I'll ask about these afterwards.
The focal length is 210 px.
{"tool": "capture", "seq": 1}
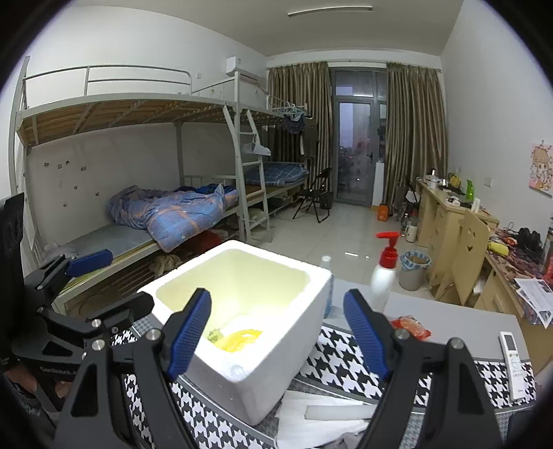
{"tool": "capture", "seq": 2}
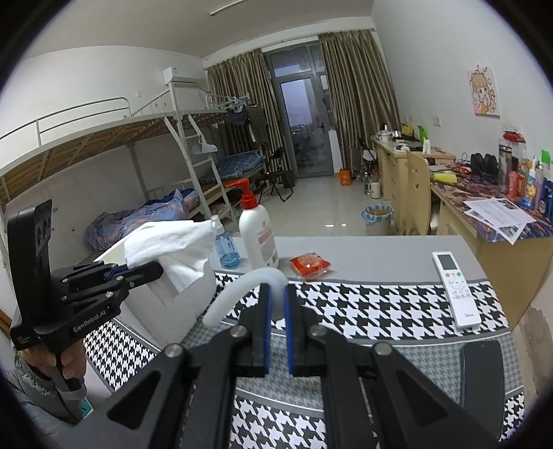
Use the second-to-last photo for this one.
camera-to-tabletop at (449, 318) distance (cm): 33
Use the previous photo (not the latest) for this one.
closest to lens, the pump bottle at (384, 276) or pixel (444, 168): pump bottle at (384, 276)
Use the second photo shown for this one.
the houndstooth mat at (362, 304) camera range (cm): 32
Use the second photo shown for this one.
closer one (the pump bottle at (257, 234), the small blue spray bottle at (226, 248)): pump bottle
